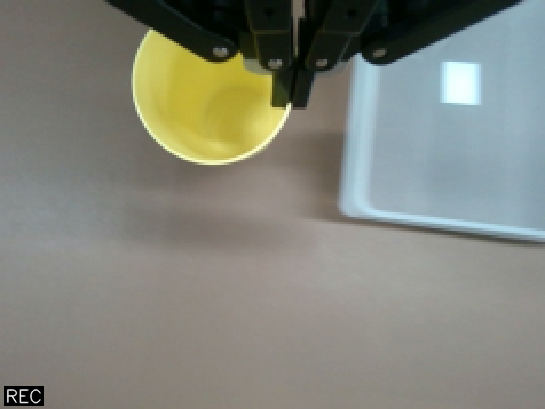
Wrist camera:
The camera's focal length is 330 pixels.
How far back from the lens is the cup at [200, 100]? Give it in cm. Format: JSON {"result_cm": 22.8}
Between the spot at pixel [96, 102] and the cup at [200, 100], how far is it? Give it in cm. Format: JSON {"result_cm": 16.9}
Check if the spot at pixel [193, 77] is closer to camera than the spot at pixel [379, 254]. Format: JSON {"result": true}
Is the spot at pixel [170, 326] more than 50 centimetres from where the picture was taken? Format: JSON {"result": false}
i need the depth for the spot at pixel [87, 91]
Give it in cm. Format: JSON {"result_cm": 33.6}
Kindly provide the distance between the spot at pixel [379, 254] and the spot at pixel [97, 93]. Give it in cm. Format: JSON {"result_cm": 32.5}
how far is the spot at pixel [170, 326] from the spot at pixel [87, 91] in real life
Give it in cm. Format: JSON {"result_cm": 24.9}
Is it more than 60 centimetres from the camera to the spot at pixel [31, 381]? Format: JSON {"result": false}
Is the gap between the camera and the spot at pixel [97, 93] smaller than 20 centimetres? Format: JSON {"result": false}
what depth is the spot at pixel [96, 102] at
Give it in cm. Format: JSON {"result_cm": 33.4}
